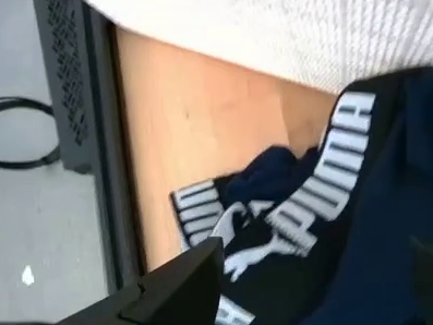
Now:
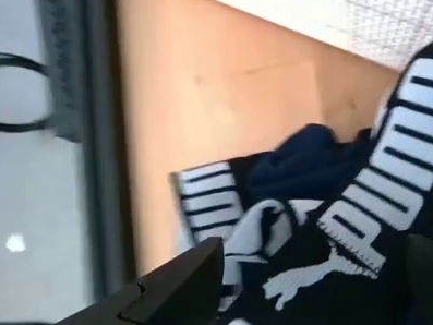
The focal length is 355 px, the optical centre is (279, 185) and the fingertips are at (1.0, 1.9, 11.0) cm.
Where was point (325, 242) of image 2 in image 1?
[269, 231]
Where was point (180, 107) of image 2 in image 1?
[173, 138]
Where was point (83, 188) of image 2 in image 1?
[96, 215]
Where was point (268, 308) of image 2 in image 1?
[227, 280]
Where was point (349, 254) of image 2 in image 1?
[287, 239]
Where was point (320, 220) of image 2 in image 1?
[268, 216]
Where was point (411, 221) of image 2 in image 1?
[339, 213]
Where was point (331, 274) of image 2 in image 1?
[270, 254]
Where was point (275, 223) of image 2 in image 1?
[244, 222]
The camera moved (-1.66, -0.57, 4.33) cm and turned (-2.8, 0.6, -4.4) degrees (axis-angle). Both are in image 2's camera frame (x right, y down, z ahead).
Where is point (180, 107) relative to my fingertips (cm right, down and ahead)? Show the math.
Match in image 1: (173, 138)
Lens distortion: small
Without the rotation = (173, 138) rotated by (2.8, -0.6, 4.4) degrees = (173, 112)
Shift in x = 173 - 180 = -7 px, too small to triangulate
Depth by eye ~ 20.1 cm
Right of the camera = (x - centre x) * depth / focal length = (180 - 279) * 20.1 / 355 = -5.6 cm
Down from the camera = (y - centre y) * depth / focal length = (107 - 185) * 20.1 / 355 = -4.4 cm
From the fingertips = (right, down, depth) - fingertips = (-5.6, -4.4, 20.1) - (1.0, 1.9, 11.0) = (-6.6, -6.3, 9.1) cm
If I closed now, would that point be between the fingertips? no
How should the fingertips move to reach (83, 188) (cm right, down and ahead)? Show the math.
Match in image 1: (96, 215)
Lens distortion: small
Without the rotation = (96, 215) rotated by (2.8, -0.6, 4.4) degrees = (91, 183)
Shift in x = 91 - 83 = 8 px, too small to triangulate
Depth by eye ~ 18.6 cm
Right of the camera = (x - centre x) * depth / focal length = (83 - 279) * 18.6 / 355 = -10.3 cm
Down from the camera = (y - centre y) * depth / focal length = (188 - 185) * 18.6 / 355 = 0.2 cm
From the fingertips = (right, down, depth) - fingertips = (-10.3, 0.2, 18.6) - (1.0, 1.9, 11.0) = (-11.3, -1.7, 7.6) cm
If I closed now, would that point be between the fingertips? no
